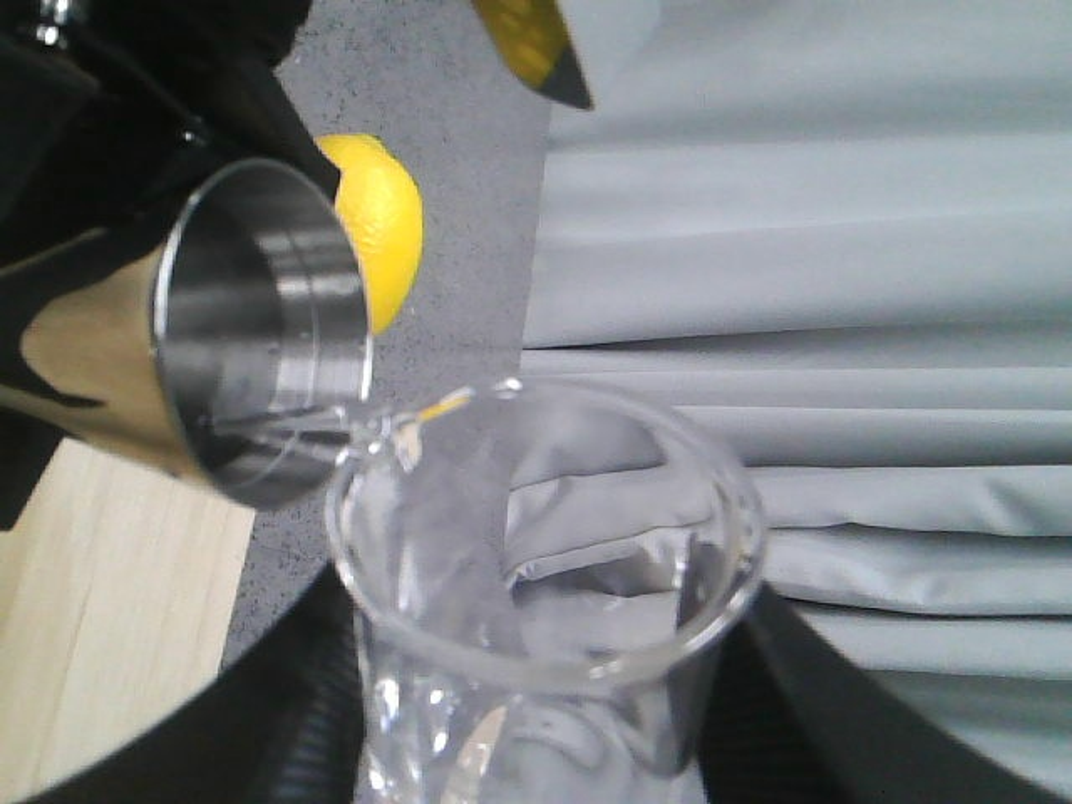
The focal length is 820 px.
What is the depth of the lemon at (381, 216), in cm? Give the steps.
Real size ≈ 6.2 cm
Opposite edges: (358, 134), (405, 297)
Apparent size = √((405 − 358)² + (297 − 134)²) = 170 px
Depth = focal length × real size / apparent size = 820 × 6.2 / 170 = 29.9 cm
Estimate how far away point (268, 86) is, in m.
0.155
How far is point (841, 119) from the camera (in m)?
0.691
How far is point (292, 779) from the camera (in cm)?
6.5
